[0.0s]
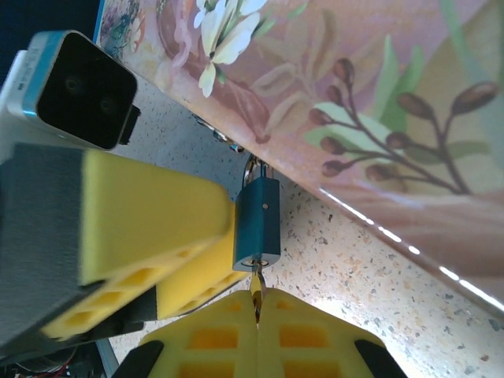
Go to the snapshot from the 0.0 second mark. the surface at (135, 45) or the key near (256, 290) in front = key near (256, 290)
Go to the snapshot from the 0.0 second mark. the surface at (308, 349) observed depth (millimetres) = 60
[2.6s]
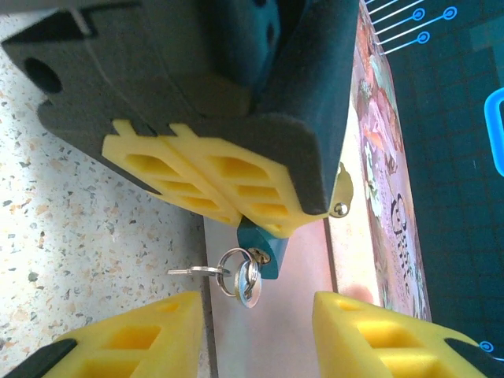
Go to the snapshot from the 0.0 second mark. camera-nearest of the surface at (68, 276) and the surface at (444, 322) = surface at (68, 276)
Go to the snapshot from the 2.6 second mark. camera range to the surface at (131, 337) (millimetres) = 73
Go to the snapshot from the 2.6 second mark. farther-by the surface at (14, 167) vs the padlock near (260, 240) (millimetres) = 28
